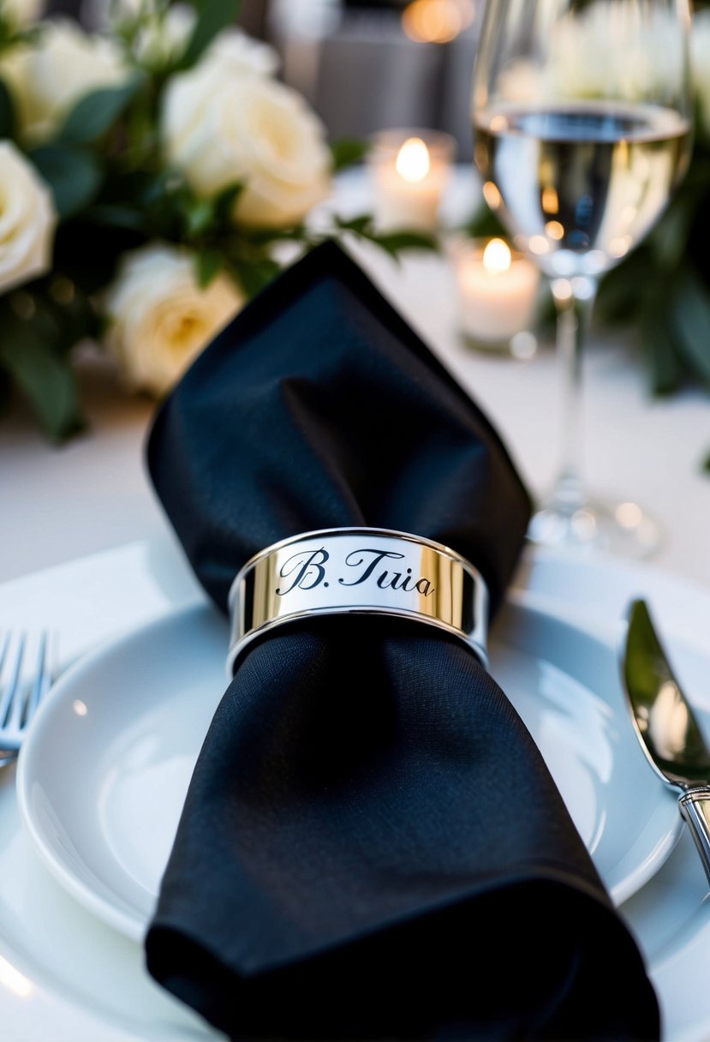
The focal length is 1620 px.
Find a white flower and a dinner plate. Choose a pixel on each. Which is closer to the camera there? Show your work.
White flower: at (247, 143), depth ≈ 65.8 cm
Dinner plate: at (178, 690), depth ≈ 47.1 cm
Comparison: 47.1 < 65.8
Answer: dinner plate
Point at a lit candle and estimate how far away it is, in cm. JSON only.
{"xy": [496, 296], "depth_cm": 77.1}
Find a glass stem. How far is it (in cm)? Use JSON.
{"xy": [571, 385], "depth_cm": 60.8}
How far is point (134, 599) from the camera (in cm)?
51.5
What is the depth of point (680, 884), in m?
0.407
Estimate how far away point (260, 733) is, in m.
0.405
